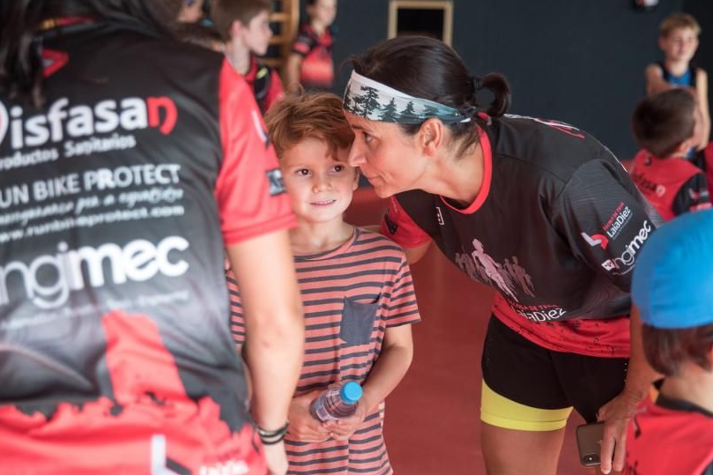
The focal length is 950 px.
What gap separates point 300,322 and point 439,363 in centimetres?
334

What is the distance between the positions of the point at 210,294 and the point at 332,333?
84cm

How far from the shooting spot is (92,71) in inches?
49.5

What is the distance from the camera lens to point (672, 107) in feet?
14.9

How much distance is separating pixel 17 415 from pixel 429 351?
144 inches

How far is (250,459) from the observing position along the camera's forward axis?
4.41 feet

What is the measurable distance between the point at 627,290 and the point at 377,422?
2.10ft

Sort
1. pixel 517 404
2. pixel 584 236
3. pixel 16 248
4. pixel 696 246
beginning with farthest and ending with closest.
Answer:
pixel 517 404 > pixel 584 236 > pixel 696 246 > pixel 16 248

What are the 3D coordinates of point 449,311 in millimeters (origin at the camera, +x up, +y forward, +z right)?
(-430, 5517, 543)

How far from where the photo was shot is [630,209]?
6.68 feet

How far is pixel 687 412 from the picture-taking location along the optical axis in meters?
1.53

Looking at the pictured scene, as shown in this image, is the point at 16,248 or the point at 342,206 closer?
the point at 16,248

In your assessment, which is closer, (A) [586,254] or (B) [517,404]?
(A) [586,254]

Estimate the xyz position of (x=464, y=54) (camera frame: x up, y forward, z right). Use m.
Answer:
(1.96, 10.07, 1.16)

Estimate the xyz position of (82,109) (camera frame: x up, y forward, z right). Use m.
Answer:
(0.17, 1.25, -0.36)

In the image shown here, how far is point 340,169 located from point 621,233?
0.64 m

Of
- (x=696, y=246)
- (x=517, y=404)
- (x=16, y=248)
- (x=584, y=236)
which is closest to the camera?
(x=16, y=248)

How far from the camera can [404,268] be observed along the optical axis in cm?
221

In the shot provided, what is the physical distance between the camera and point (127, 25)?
1304mm

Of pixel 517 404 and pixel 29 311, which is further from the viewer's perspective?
pixel 517 404

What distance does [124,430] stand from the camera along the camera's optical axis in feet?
4.09

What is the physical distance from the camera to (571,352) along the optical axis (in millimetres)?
2384

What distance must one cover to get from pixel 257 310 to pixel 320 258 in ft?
2.56
